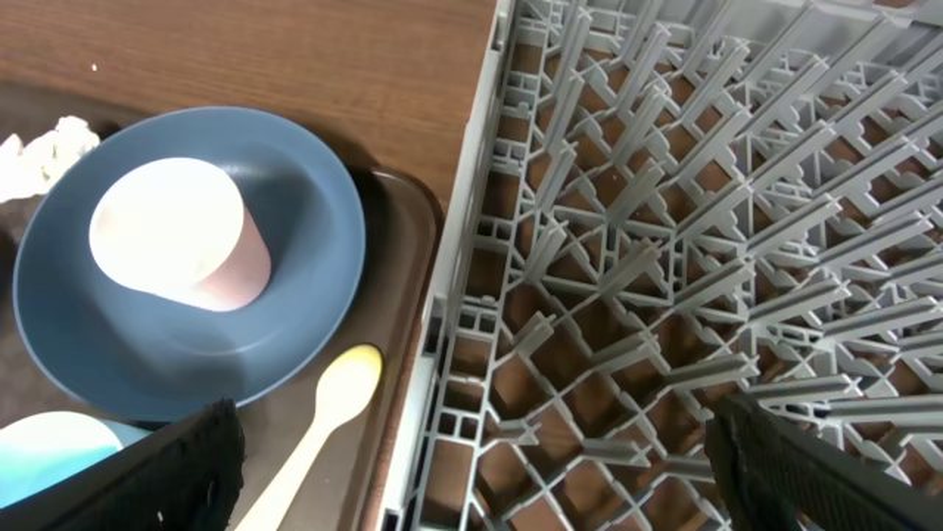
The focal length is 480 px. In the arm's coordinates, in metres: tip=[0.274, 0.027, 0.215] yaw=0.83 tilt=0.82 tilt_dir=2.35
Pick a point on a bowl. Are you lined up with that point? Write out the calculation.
Bowl: at (145, 354)
Spot straight below the gripper: (448, 452)
Error right in the image ≈ -0.195 m
Error up in the image ≈ 0.055 m
Image right, in the arm's axes = (cos(yaw), sin(yaw)) = (cos(0.83), sin(0.83)) = (0.675, 0.738)
Image up, in the arm's axes = (-sin(yaw), cos(yaw)) = (-0.738, 0.675)
Move = error right × image right + error up × image up = -0.195 × (0.675, 0.738) + 0.055 × (-0.738, 0.675) = (-0.172, -0.107) m
Goal = tip + move = (0.274, 0.027) + (-0.172, -0.107) = (0.102, -0.080) m
Distance to move = √((-0.172)² + (-0.107)²) = 0.203 m
Lined up (within 0.02 m)? 0.203 ≥ 0.02, so no
